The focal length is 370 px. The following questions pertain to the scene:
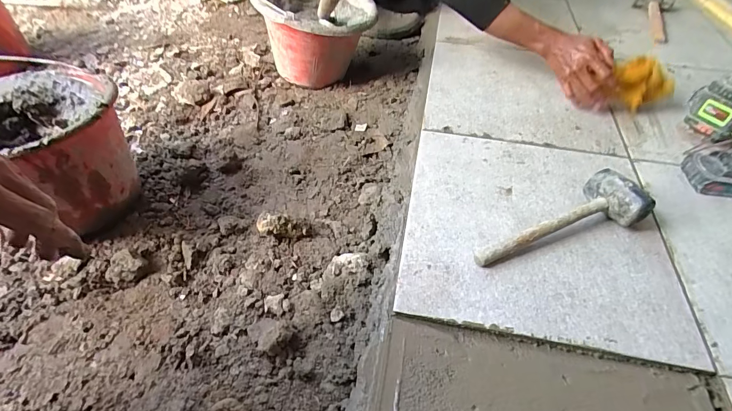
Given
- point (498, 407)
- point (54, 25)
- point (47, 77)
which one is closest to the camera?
point (498, 407)

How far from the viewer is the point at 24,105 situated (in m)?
0.581

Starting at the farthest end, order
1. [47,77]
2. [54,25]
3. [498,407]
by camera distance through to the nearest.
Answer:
[54,25] → [47,77] → [498,407]

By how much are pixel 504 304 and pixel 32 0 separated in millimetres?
1778

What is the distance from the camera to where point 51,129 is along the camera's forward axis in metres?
0.596

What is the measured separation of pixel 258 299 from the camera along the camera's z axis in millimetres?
574

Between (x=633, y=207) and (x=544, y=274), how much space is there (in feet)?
0.577

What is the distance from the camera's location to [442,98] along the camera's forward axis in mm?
834

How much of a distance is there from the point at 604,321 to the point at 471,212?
23.6 cm

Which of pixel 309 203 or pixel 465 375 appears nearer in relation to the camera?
pixel 465 375

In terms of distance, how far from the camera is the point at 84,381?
0.501 m

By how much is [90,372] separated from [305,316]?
299 millimetres

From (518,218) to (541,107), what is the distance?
36.5cm

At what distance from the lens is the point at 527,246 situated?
567 millimetres

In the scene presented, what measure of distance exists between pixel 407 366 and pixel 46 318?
0.549 m

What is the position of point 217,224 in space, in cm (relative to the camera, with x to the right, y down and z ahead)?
(-27.3, 3.6, 67.8)

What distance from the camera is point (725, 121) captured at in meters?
0.697

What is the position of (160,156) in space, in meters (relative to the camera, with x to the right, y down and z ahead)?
(-0.441, -0.106, 0.795)

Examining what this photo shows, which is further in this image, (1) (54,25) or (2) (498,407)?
(1) (54,25)

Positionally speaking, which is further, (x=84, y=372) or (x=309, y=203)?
(x=309, y=203)

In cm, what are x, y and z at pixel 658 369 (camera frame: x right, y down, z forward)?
(36.5, 20.5, 46.3)

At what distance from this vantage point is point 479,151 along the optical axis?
28.52 inches

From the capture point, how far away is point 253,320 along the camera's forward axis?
0.557m
